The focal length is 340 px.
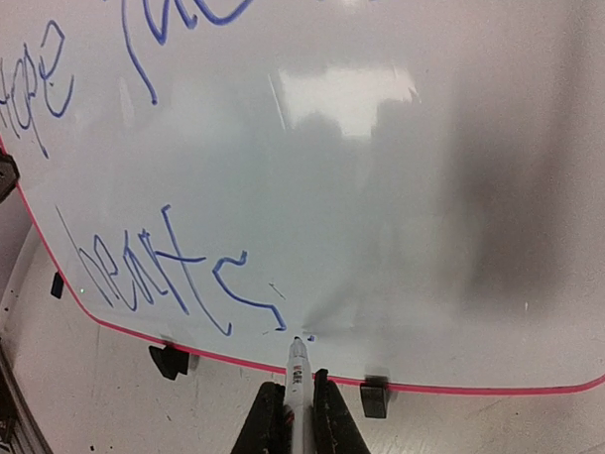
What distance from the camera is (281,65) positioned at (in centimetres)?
10.6

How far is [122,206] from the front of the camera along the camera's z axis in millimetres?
173

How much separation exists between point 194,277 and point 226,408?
0.12 meters

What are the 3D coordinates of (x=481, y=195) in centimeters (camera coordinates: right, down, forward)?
(6.1, -1.0, 10.5)

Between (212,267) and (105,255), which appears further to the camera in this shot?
(105,255)

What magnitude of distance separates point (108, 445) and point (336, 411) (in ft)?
1.06

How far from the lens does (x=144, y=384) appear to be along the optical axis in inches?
10.62

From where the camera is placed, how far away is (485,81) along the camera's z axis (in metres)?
0.09

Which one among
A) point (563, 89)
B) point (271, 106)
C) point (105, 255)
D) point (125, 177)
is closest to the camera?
point (563, 89)

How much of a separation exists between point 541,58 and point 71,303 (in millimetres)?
486

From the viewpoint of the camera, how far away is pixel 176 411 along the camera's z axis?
0.806 ft

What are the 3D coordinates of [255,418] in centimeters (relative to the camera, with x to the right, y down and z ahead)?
(-1.1, 4.4, 6.9)

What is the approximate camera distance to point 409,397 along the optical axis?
189 millimetres

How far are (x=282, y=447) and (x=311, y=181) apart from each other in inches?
3.53

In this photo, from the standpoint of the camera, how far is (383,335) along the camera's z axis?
0.15 meters

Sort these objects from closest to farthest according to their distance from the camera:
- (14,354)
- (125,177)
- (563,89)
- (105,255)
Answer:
(563,89), (125,177), (105,255), (14,354)

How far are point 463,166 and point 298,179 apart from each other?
0.196 feet

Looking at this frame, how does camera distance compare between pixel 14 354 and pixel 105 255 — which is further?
pixel 14 354

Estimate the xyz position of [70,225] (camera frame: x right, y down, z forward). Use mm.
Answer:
(-168, -1, 209)

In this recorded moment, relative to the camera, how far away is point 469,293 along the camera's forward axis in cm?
12.6

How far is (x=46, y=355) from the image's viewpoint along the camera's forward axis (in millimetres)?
351

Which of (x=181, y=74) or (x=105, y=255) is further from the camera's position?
(x=105, y=255)

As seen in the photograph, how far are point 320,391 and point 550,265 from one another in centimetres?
9.7
